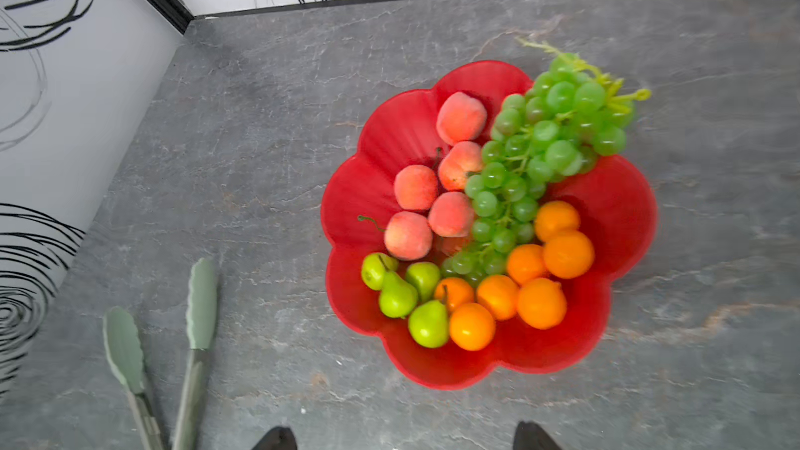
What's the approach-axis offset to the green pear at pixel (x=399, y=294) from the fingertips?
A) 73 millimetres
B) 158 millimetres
B
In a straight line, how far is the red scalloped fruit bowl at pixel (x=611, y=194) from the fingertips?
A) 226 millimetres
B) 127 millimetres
A
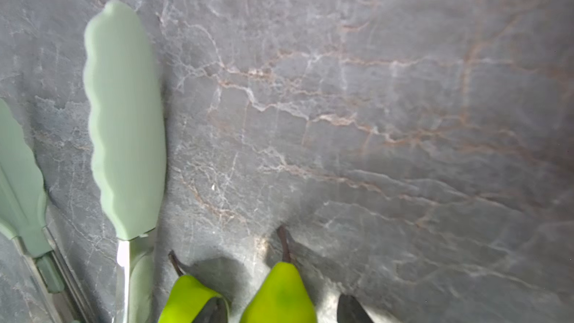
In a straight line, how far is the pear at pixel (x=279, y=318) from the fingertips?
6 millimetres.
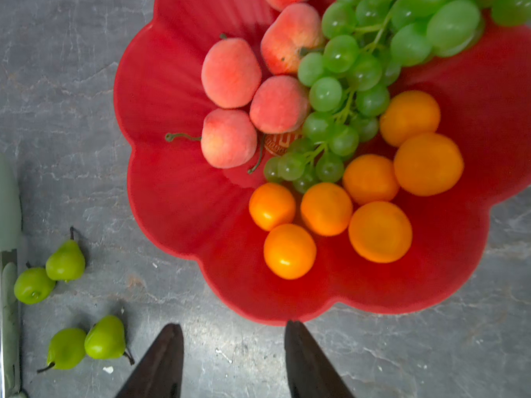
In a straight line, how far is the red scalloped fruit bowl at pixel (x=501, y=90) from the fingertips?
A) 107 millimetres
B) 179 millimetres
B
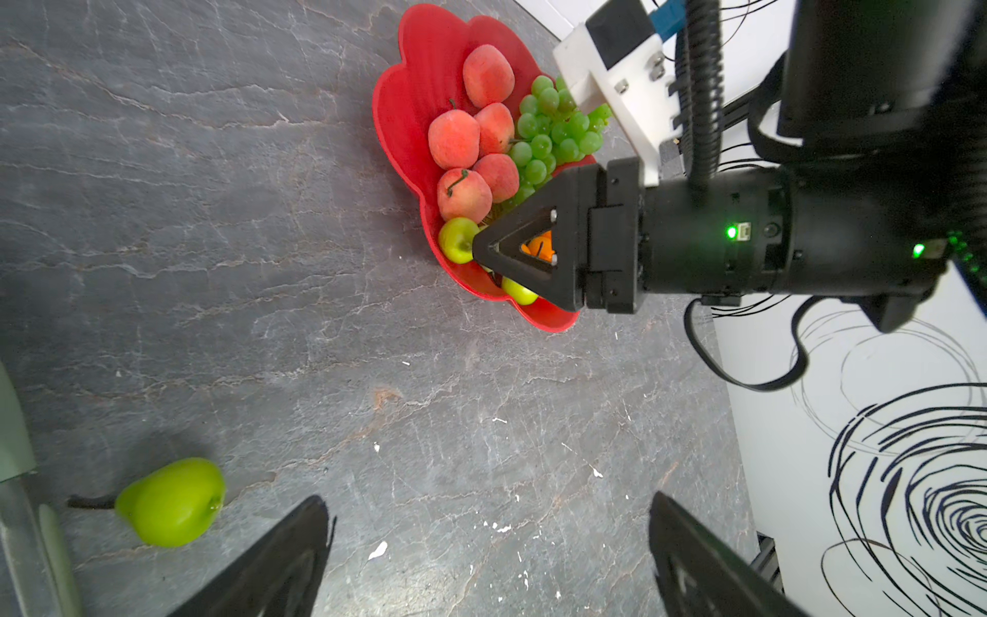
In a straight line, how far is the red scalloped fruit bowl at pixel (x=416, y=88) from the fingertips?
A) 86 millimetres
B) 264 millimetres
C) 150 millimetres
B
